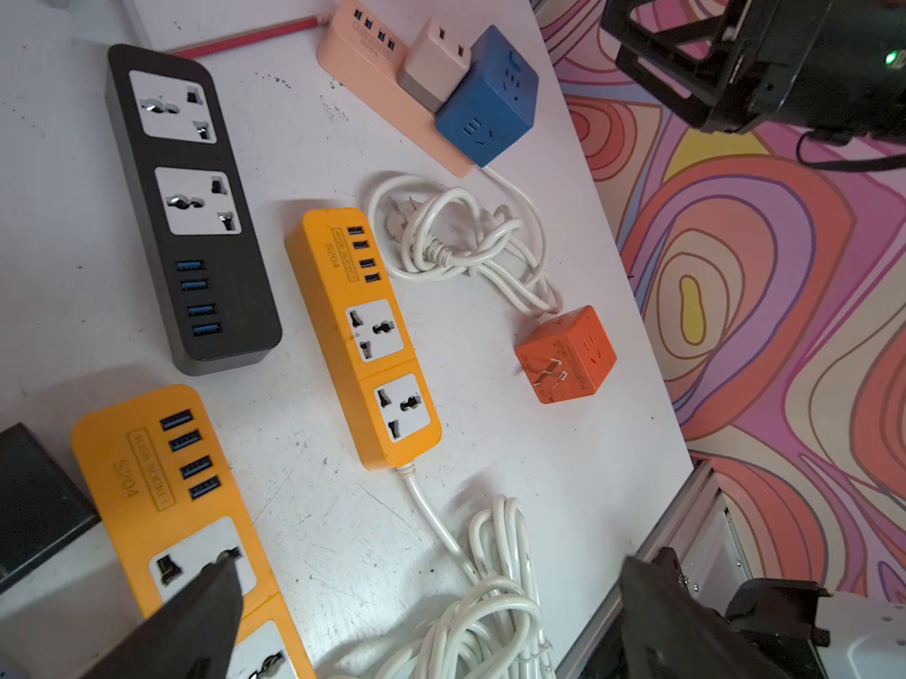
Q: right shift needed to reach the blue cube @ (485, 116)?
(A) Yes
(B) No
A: (A) Yes
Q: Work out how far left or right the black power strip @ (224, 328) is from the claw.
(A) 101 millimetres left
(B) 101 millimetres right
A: (A) 101 millimetres left
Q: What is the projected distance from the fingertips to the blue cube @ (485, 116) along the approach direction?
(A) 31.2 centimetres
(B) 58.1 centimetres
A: (A) 31.2 centimetres
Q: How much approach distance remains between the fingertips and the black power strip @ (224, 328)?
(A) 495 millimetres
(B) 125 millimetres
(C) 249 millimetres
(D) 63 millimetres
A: (B) 125 millimetres
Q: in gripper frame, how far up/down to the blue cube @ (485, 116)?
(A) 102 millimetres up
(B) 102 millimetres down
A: (A) 102 millimetres up
